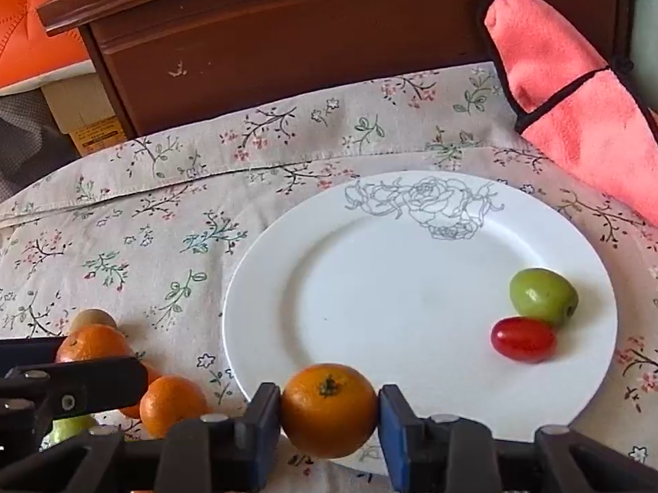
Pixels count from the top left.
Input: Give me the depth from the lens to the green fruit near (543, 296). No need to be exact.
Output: Approximately 9 inches.
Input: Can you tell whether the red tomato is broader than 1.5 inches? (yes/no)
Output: No.
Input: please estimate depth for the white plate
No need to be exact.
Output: Approximately 11 inches.
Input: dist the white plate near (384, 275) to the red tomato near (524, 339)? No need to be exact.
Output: Approximately 4 inches.
